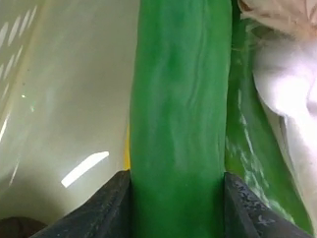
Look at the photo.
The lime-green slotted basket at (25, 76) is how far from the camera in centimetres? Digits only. 17.5
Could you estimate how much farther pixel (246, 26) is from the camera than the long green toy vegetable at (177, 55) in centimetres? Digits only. 3.4
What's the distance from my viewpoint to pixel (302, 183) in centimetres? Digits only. 16.8
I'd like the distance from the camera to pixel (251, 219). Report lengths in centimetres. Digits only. 9.6
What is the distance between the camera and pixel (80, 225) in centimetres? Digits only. 9.4
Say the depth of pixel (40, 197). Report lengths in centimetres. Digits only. 19.6
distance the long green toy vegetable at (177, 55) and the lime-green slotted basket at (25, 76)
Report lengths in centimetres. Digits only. 8.0
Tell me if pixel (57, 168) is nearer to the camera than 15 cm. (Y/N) N
